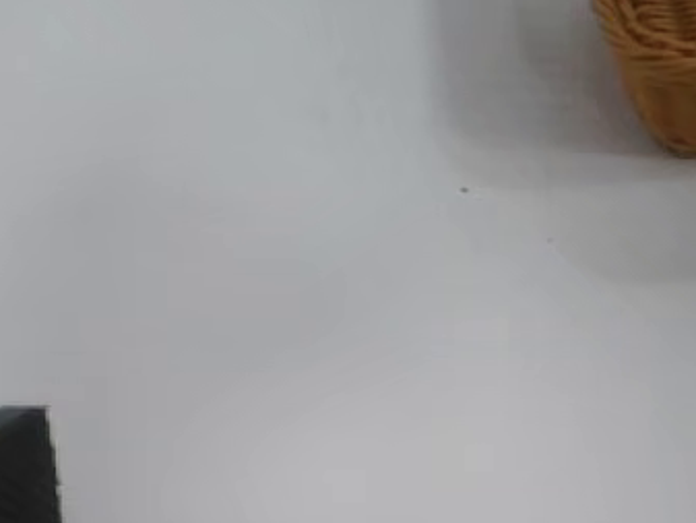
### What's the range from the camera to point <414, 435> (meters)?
It's 0.378 m away.

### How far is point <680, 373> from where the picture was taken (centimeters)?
Approximately 38.2 cm.

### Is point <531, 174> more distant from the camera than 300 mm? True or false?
True

